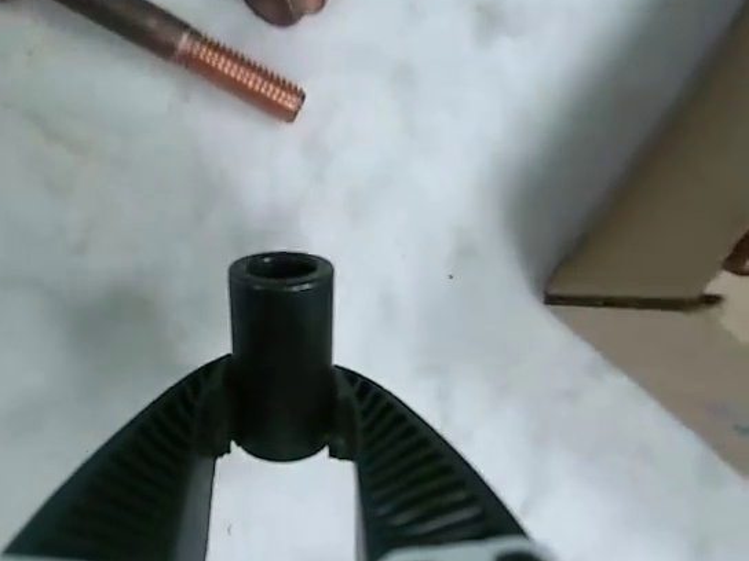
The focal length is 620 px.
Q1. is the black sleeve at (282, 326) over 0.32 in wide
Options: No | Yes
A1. Yes

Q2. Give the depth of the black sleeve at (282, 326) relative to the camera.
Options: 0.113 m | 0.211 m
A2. 0.113 m

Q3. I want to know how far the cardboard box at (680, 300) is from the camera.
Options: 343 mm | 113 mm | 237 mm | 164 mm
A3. 113 mm

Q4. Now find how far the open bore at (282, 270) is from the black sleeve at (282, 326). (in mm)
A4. 16 mm

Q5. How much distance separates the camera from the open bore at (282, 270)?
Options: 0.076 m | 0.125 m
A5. 0.125 m

